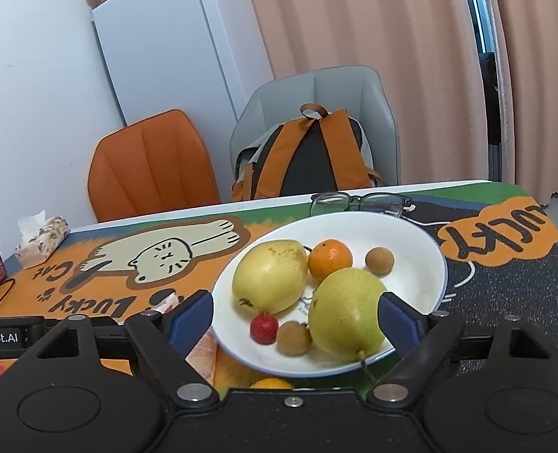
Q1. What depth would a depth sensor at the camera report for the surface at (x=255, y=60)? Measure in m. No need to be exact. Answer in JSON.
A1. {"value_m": 1.2}

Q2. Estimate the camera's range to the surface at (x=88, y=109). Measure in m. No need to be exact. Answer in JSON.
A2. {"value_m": 1.1}

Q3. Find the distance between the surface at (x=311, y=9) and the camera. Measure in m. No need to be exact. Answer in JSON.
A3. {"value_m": 1.2}

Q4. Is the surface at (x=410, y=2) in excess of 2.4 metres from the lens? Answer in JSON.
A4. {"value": false}

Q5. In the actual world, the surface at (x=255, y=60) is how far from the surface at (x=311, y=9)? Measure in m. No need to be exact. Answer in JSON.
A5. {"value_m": 0.4}

